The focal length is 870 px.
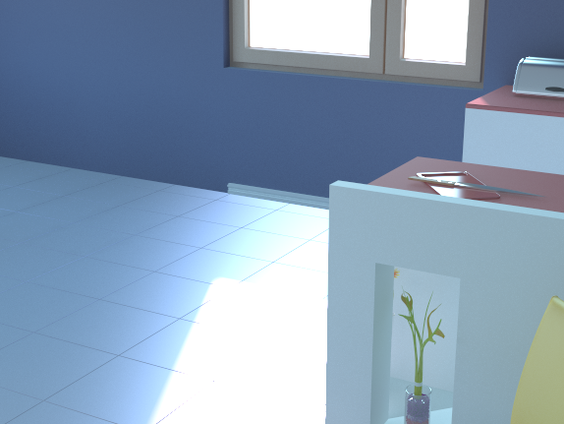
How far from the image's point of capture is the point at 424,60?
14.0 ft

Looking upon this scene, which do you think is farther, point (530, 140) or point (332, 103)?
point (332, 103)

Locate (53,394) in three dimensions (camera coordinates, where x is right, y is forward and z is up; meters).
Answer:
(-0.71, 2.78, -0.57)

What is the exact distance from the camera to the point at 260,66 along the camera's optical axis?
4.76 metres

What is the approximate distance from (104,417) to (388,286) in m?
1.00

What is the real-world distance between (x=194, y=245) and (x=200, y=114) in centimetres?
109

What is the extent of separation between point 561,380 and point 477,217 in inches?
18.3

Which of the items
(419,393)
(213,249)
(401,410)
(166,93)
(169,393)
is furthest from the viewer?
(166,93)

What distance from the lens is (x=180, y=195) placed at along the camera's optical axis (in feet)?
16.3

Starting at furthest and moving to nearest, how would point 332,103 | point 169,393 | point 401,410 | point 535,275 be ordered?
point 332,103
point 169,393
point 401,410
point 535,275

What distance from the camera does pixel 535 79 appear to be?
145 inches

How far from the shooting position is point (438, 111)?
167 inches

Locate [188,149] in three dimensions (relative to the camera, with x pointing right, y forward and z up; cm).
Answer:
(-54, 507, 36)

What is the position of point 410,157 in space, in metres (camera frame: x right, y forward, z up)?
(0.65, 4.39, 0.27)

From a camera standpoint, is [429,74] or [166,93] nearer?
[429,74]

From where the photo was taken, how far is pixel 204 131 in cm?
498

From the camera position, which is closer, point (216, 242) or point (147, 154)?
point (216, 242)

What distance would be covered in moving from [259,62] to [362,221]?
277cm

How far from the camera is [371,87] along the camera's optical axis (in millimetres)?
4396

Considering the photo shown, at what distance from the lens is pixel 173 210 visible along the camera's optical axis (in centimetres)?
469

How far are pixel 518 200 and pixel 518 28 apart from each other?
202cm

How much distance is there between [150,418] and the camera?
2.63m

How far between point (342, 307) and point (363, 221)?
0.24 m
